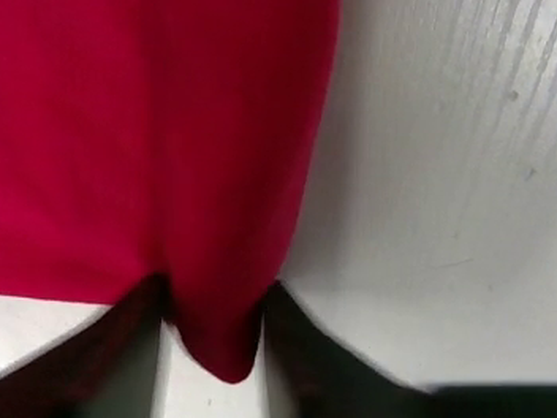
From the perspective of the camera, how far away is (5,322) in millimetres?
178

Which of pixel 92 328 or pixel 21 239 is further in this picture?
pixel 21 239

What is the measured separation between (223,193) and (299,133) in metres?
0.019

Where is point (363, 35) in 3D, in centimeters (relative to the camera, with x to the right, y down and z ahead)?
(1.6, -3.2, 11.6)

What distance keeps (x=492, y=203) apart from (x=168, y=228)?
69mm

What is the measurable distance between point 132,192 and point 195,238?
1.7 centimetres

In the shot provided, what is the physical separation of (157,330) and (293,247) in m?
0.037

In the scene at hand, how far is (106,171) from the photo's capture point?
0.131 meters

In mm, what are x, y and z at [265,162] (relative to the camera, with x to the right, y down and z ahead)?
(-3, -9, 121)

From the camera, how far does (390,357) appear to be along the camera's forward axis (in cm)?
16.1

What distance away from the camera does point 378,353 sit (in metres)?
0.161

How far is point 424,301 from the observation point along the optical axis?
0.149 m

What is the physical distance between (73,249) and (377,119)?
7.5 centimetres

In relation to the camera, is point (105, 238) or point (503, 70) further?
point (105, 238)

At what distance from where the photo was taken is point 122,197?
13.3cm

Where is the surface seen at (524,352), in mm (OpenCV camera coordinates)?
(60, 35, 154)

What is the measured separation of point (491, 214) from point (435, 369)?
4.9cm

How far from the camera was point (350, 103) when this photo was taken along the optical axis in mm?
124

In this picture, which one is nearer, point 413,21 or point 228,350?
point 413,21

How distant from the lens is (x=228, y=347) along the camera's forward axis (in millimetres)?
143

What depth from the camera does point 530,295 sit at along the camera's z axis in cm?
14.4
